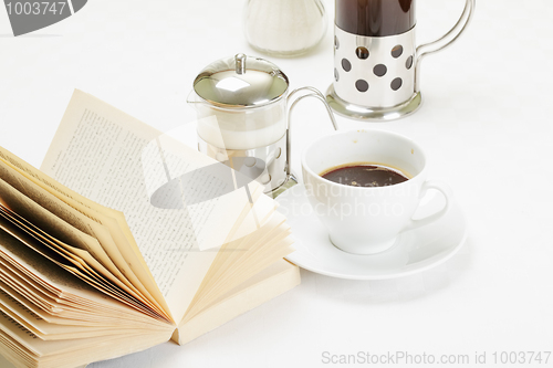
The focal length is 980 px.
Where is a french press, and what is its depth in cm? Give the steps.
Position in the image: (249, 118)
Endpoints: (221, 59), (283, 189)
Apparent size = √((283 − 221)² + (189 − 59)²) = 144 px
Real size ≈ 12.1 cm
Distance from the camera = focal length × real size / apparent size = 980 × 12.1 / 144 = 82.3 cm
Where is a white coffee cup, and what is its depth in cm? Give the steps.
Position in the image: (368, 203)
Endpoints: (302, 164), (440, 217)
Apparent size = √((440 − 302)² + (217 − 164)²) = 148 px
Real size ≈ 11.1 cm
Distance from the camera = focal length × real size / apparent size = 980 × 11.1 / 148 = 73.5 cm
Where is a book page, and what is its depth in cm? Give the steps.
Position in the image: (125, 186)
Endpoints: (68, 108), (209, 265)
Apparent size = √((209 − 68)² + (265 − 108)²) = 211 px
Real size ≈ 16.0 cm
Distance from the camera = focal length × real size / apparent size = 980 × 16.0 / 211 = 74.3 cm
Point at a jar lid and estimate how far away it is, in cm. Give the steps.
Position in the image: (241, 82)
Endpoints: (194, 83), (288, 81)
Apparent size = √((288 − 194)² + (83 − 81)²) = 94 px
Real size ≈ 7.8 cm
Distance from the camera = focal length × real size / apparent size = 980 × 7.8 / 94 = 81.3 cm
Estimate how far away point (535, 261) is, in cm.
76.3
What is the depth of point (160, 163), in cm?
74.1
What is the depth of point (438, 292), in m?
0.732
